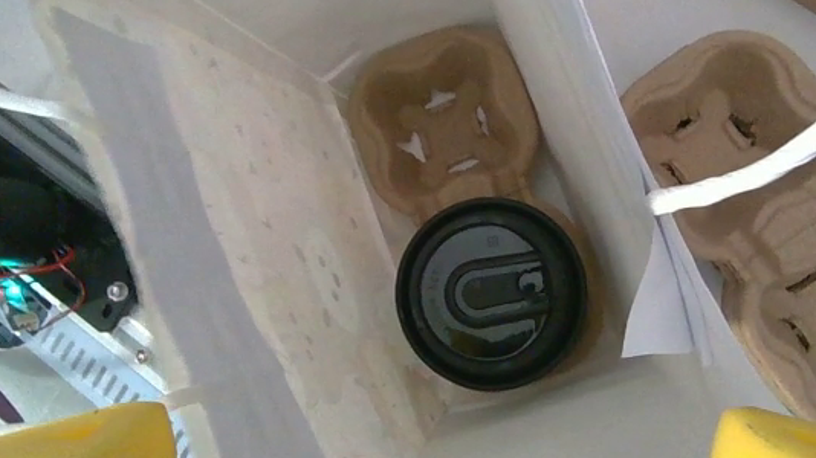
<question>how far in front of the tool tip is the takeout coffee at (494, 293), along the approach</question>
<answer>15.6 cm.</answer>
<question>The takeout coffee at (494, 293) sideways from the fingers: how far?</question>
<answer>Right by 2.4 cm.</answer>
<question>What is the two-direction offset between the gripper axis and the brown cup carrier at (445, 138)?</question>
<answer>Right by 0.3 cm / down by 5.5 cm.</answer>
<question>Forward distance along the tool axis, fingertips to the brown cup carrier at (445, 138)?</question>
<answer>30.1 cm.</answer>
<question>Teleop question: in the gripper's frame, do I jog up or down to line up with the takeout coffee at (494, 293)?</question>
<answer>Down.</answer>
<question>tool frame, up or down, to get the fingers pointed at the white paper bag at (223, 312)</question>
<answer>Down.</answer>
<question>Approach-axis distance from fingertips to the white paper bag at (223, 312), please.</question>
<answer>7.5 cm.</answer>
